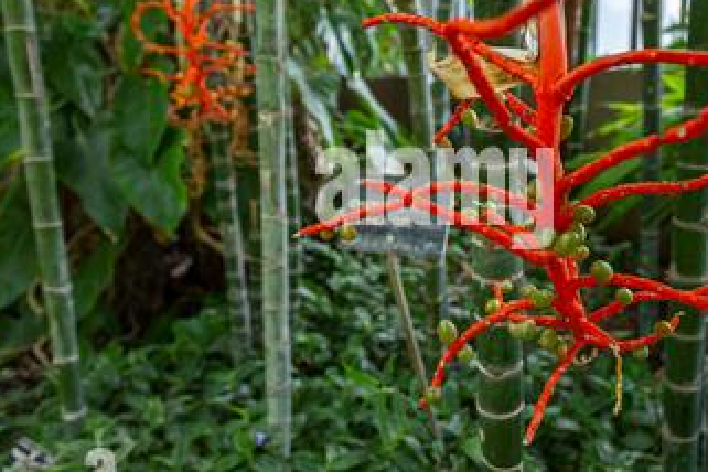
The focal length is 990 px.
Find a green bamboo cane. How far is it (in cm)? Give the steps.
Position in the image: (230, 237)
Edges: (217, 124), (243, 354)
Apparent size = √((243 − 217)² + (354 − 124)²) = 231 px
True size ≈ 42.3 cm
Distance = focal length × true size / apparent size = 990 × 42.3 / 231 = 181.3 cm
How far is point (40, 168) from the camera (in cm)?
150.7
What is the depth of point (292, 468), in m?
1.47
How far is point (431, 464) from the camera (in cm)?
150.2
